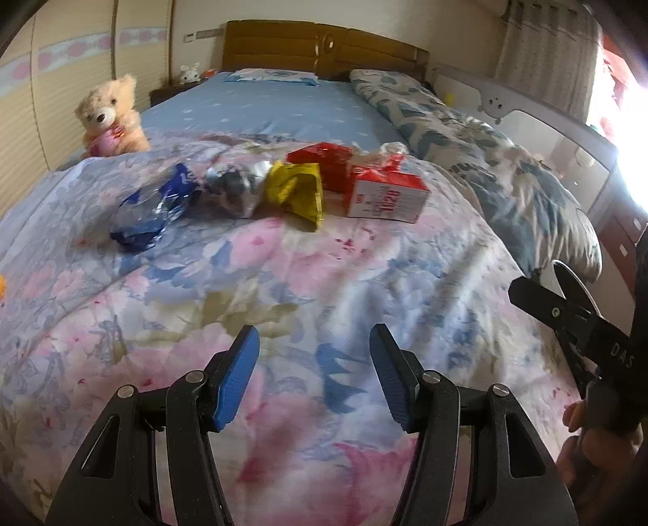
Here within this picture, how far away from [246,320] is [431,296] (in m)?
0.150

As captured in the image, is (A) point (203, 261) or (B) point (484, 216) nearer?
(A) point (203, 261)

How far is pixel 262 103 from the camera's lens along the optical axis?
885 millimetres

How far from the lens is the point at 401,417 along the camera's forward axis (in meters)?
0.067

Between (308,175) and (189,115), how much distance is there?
2.692ft

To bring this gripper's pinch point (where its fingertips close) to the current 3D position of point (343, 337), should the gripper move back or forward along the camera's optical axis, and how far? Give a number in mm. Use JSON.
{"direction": "forward", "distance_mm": 31}

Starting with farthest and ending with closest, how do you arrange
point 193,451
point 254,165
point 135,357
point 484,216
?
1. point 484,216
2. point 254,165
3. point 135,357
4. point 193,451

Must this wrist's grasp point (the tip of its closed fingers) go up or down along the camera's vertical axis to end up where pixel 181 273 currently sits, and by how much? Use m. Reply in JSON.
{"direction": "up", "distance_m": 0.029}

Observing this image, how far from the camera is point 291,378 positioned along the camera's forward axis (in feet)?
0.456

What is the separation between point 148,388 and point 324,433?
0.361ft

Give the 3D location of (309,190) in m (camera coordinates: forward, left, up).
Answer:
(0.222, 0.003, 0.068)

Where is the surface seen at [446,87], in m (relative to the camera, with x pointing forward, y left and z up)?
(1.369, -1.058, 1.400)

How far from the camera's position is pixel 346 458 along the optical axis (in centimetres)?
10.7

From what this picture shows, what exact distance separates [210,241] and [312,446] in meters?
0.174

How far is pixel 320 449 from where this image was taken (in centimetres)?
11.0

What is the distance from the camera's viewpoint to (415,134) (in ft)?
2.224

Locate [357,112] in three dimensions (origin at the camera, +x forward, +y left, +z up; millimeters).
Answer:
(963, -205, 692)

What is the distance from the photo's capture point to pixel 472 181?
379mm

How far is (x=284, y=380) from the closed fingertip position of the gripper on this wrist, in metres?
0.038

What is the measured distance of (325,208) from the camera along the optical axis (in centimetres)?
26.1

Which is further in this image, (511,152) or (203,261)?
(511,152)

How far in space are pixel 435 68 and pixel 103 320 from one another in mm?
2532

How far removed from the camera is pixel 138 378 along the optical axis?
0.119 meters

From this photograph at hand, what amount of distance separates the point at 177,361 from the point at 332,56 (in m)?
2.297

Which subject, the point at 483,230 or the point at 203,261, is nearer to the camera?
the point at 203,261

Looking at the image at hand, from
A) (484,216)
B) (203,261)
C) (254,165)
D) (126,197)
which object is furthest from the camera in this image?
(484,216)

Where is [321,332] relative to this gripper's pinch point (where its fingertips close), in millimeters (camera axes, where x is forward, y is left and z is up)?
(32, -6, -10)
